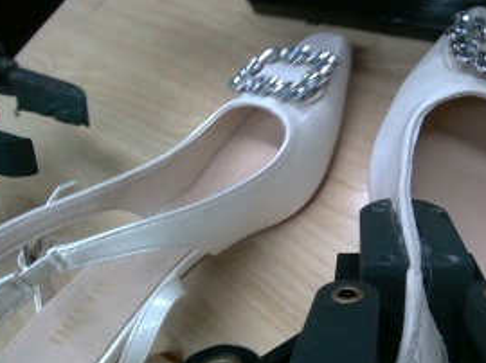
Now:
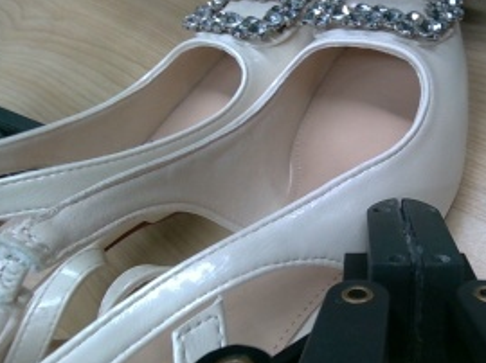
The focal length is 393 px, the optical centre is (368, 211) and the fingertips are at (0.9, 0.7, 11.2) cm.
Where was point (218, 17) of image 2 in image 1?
[260, 81]
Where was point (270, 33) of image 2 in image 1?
[307, 95]
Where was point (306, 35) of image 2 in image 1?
[335, 94]
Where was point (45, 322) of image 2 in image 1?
[145, 340]
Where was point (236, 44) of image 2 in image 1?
[278, 105]
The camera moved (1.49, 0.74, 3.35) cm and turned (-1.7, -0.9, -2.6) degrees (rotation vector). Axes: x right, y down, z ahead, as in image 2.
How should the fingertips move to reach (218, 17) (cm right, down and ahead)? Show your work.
Match in image 1: (260, 81)
Lens distortion: small
Without the rotation = (260, 81) rotated by (1.7, 0.9, 2.6) degrees = (272, 64)
Shift in x = 272 - 218 = 54 px
Pixels from centre = 272 - 368 = -96 px
Depth = (focal length * move right - pixels from centre * move ahead) / shift = (393 * 1.49 - (-96) * 3.35) / 54 = (585.57 - (-321.6)) / 54 = 907.17 / 54 = 16.8 cm
Right of the camera = (x - centre x) * depth / focal length = (218 - 368) * 16.8 / 393 = -6.4 cm
Down from the camera = (y - centre y) * depth / focal length = (17 - 211) * 16.8 / 393 = -8.3 cm
From the fingertips = (right, down, depth) - fingertips = (-6.4, -8.3, 16.8) - (0.9, 0.7, 11.2) = (-7.3, -9.0, 5.6) cm
Would closing now pinch that exact spot? no
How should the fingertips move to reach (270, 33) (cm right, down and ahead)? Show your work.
Match in image 1: (307, 95)
Lens distortion: small
Without the rotation = (307, 95) rotated by (1.7, 0.9, 2.6) degrees = (318, 80)
Shift in x = 318 - 270 = 48 px
Pixels from centre = 318 - 368 = -50 px
Depth = (focal length * move right - pixels from centre * move ahead) / shift = (393 * 1.49 - (-50) * 3.35) / 48 = (585.57 - (-167.5)) / 48 = 753.07 / 48 = 15.7 cm
Right of the camera = (x - centre x) * depth / focal length = (270 - 368) * 15.7 / 393 = -3.9 cm
Down from the camera = (y - centre y) * depth / focal length = (33 - 211) * 15.7 / 393 = -7.1 cm
From the fingertips = (right, down, depth) - fingertips = (-3.9, -7.1, 15.7) - (0.9, 0.7, 11.2) = (-4.8, -7.8, 4.5) cm
Would closing now pinch that exact spot? no
